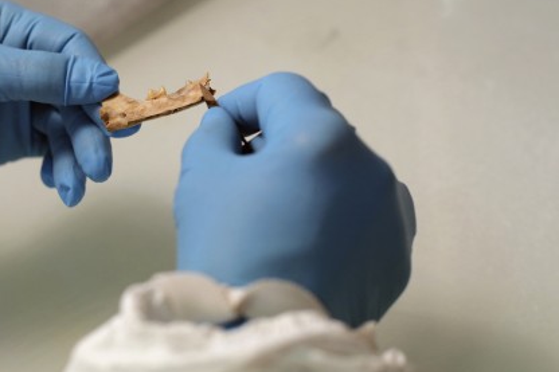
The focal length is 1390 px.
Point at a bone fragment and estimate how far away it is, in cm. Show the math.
Position in the image: (155, 104)
Edges: (101, 117), (214, 90)
Size in the image = √((214 - 101)² + (117 - 90)²) = 116 px
Real size ≈ 5.6 cm
Distance = focal length × real size / size in the image = 1390 × 5.6 / 116 = 67.1 cm
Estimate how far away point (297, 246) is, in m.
0.565
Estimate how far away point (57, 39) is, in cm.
72.0
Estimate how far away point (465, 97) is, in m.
0.796
